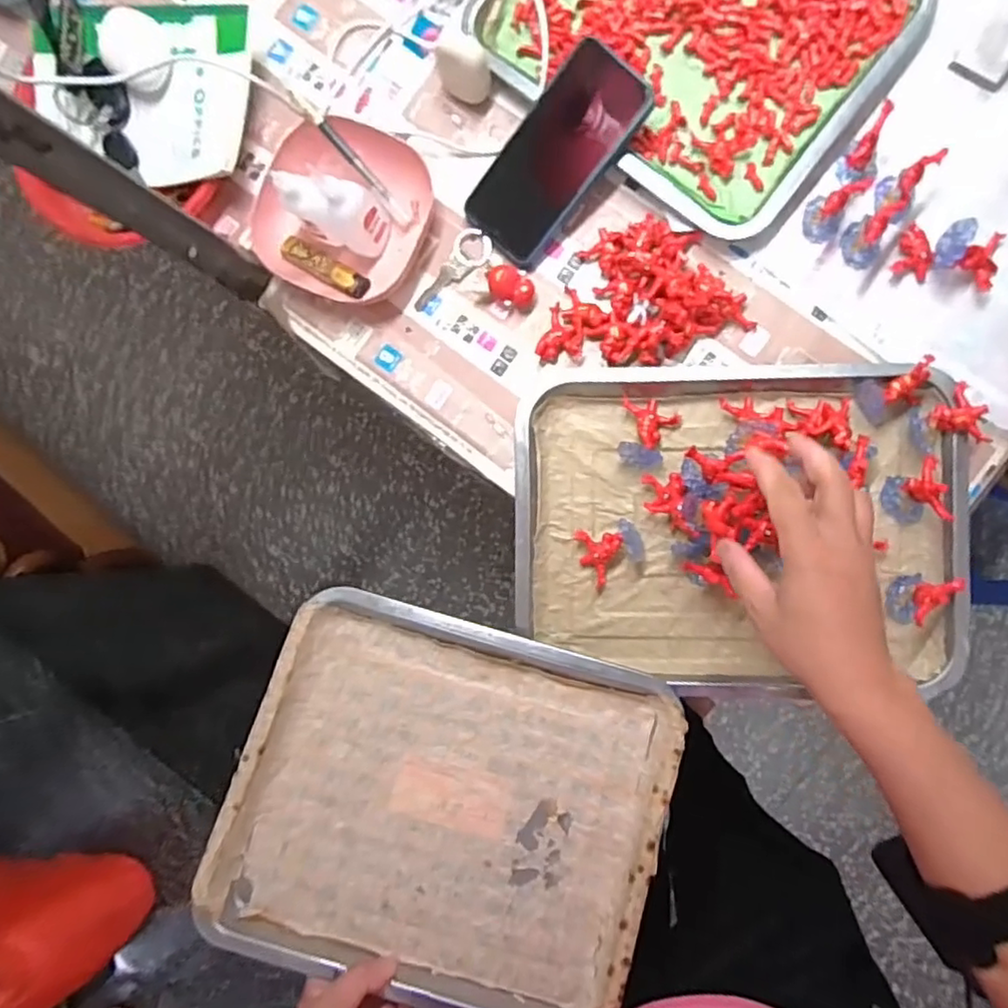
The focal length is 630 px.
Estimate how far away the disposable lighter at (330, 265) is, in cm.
53.4
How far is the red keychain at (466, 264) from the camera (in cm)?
52.0
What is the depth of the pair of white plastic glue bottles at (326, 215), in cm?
50.1
